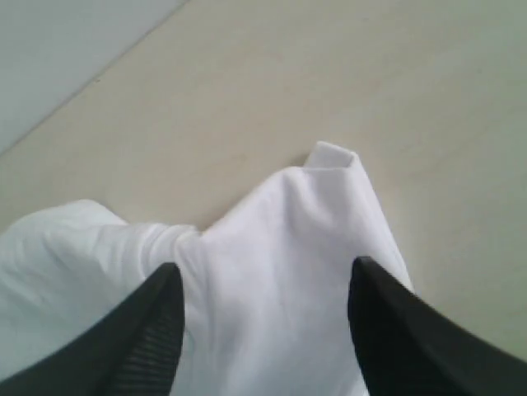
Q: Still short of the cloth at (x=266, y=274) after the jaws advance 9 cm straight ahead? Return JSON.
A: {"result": false}
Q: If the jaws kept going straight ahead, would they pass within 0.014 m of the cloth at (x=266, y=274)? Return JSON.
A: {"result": false}
